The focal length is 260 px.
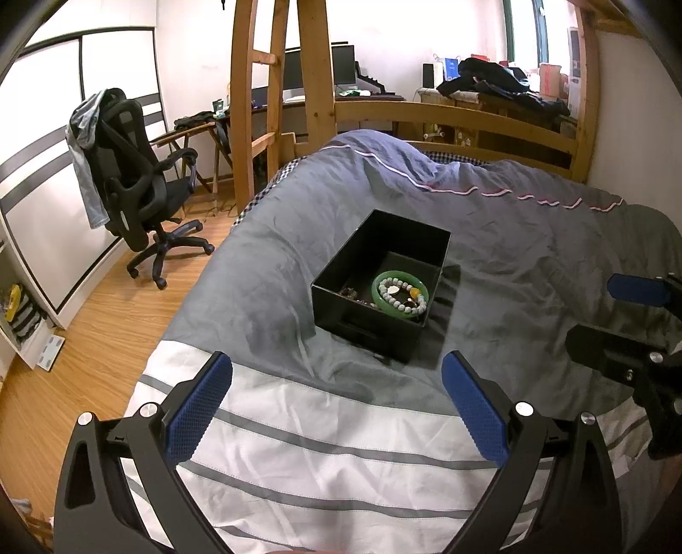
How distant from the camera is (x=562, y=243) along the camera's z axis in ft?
1.225

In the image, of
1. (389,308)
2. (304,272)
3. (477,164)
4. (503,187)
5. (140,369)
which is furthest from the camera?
(140,369)

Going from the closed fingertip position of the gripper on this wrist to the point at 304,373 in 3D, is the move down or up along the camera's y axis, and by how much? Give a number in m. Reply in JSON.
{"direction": "down", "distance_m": 0.045}

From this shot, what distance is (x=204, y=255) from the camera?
1.367 meters

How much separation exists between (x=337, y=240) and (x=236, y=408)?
10.77 inches

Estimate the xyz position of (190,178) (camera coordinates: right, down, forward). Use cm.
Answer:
(-84.7, -60.2, 124.3)

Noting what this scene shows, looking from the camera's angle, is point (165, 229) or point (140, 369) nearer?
point (140, 369)

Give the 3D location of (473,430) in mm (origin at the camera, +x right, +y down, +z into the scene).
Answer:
(48, 52, 74)

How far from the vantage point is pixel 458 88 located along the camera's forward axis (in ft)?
2.574

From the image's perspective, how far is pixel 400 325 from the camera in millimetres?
233

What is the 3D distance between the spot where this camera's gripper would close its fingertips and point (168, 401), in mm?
84

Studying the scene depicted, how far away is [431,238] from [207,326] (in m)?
0.296

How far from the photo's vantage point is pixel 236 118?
19.18 inches

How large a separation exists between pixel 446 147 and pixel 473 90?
0.326 meters

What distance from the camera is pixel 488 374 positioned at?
235mm

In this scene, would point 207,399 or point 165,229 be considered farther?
point 165,229

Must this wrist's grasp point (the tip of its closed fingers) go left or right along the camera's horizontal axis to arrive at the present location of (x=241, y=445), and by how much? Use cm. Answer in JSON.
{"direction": "left", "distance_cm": 7.3}

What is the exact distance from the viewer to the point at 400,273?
34.1cm

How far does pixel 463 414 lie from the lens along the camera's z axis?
0.278 ft

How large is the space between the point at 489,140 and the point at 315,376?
1028 millimetres

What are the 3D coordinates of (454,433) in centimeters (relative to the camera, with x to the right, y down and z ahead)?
(10.0, 13.0, 18.6)

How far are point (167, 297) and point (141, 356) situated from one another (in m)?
0.357

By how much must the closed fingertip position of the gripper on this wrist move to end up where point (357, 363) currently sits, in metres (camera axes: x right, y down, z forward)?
(0.018, 0.039, 0.107)

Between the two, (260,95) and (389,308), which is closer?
(389,308)

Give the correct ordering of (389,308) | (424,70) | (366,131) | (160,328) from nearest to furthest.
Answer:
1. (389,308)
2. (366,131)
3. (160,328)
4. (424,70)

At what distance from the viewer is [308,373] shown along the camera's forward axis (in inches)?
8.95

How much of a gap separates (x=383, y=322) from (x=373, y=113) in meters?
0.759
